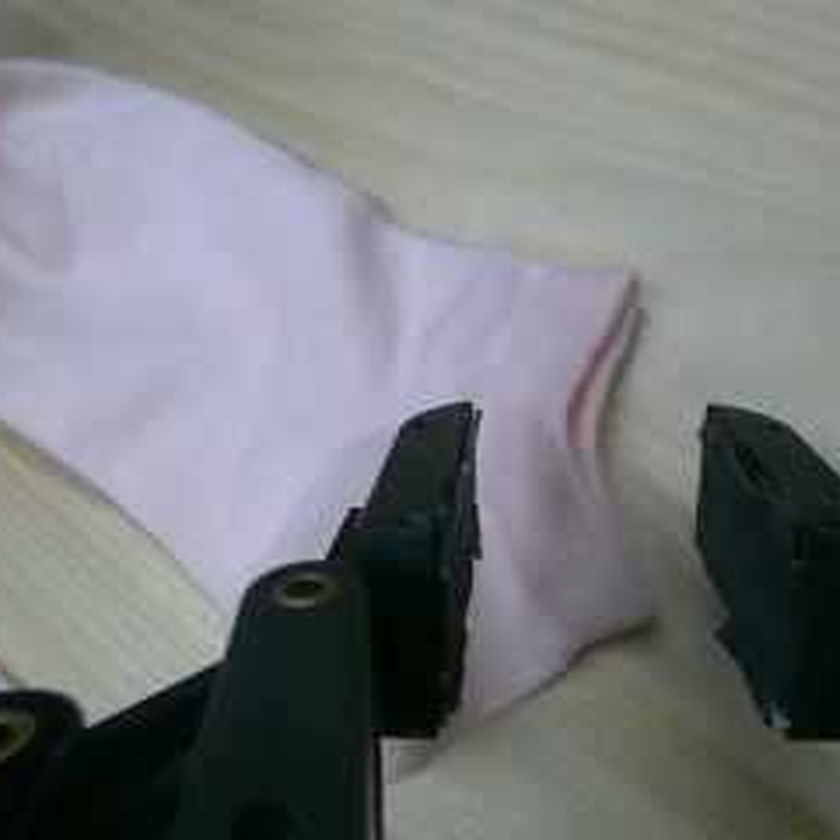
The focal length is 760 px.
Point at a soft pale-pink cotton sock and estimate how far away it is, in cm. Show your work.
Location: (166, 295)
Opposite edges: (179, 558), (327, 176)
Size in the image = √((327 - 179)² + (558 - 176)²) = 410 px
Physical size ≈ 8.1 cm
Depth = focal length · physical size / size in the image = 760 · 8.1 / 410 = 15.0 cm
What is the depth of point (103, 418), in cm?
14.8
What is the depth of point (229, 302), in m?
0.150
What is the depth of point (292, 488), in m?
0.127
